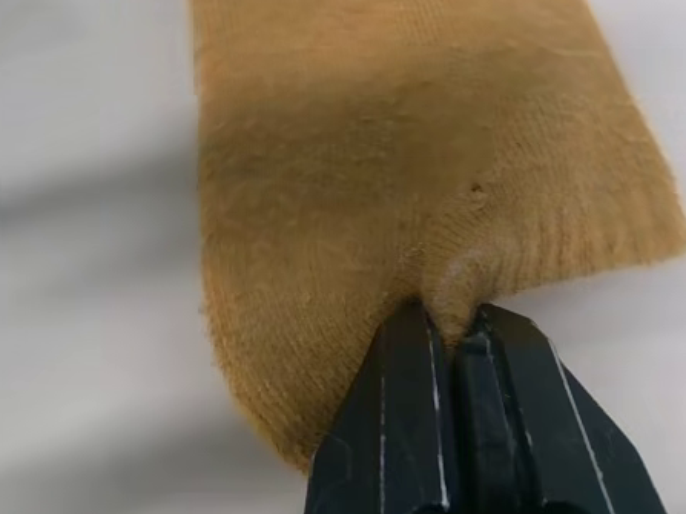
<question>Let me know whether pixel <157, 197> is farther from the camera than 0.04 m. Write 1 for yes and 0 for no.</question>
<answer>1</answer>
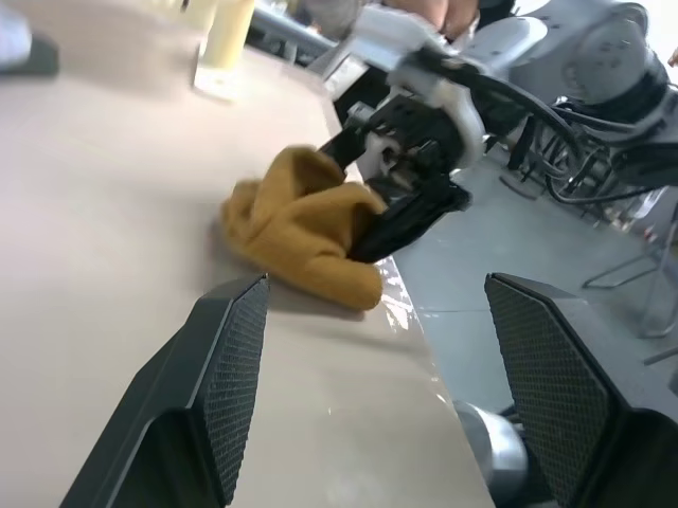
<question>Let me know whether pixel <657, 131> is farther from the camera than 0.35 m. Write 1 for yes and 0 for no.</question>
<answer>0</answer>
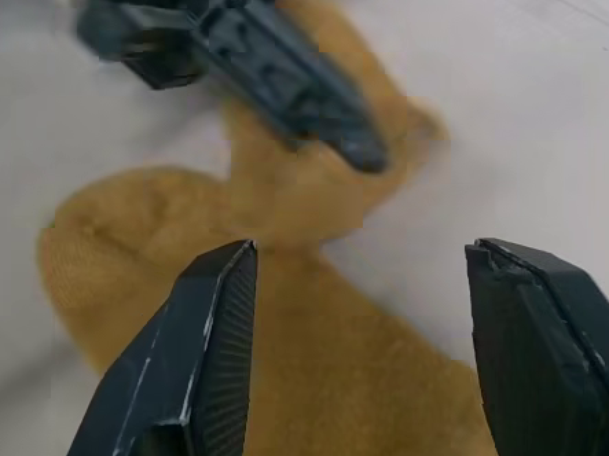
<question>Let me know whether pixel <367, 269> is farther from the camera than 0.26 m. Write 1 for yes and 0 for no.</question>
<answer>0</answer>
